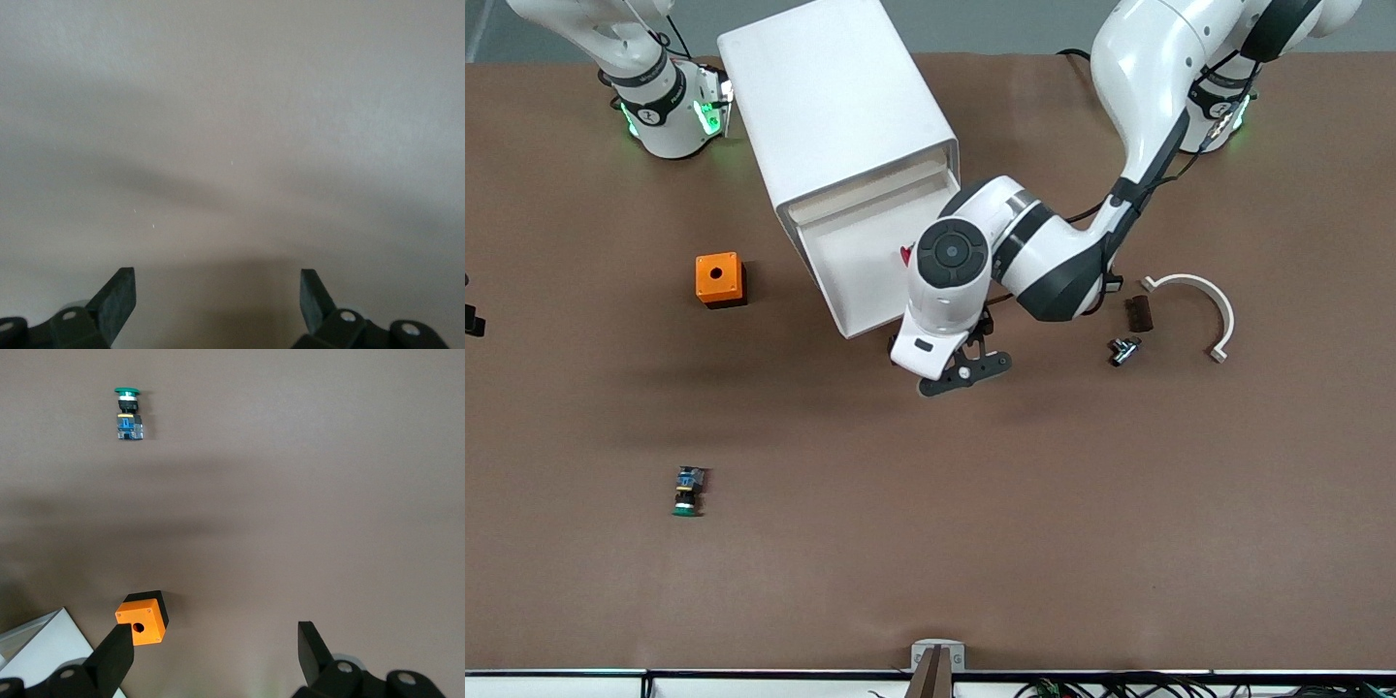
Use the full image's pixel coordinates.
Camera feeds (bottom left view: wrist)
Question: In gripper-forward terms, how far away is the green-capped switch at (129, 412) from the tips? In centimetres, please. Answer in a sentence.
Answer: Projected onto the approach axis, the distance from the fingertips to the green-capped switch at (129, 412) comes to 32.0 cm.

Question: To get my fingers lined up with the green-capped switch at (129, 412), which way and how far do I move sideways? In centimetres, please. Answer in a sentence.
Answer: Compared with the fingertips, the green-capped switch at (129, 412) sits off to the side by 15.7 cm to the left.

